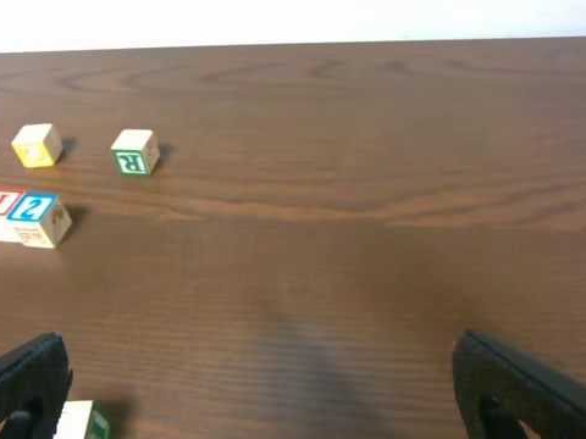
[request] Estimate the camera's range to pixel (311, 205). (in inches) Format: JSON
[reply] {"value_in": 12.7}
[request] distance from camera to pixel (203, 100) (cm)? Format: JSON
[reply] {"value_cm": 44.5}
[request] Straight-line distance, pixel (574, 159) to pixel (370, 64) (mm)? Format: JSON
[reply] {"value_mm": 245}
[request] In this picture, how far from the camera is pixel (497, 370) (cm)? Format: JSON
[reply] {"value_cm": 8.1}
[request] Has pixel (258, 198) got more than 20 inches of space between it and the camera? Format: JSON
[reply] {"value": false}
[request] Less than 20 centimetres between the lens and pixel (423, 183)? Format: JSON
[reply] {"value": false}
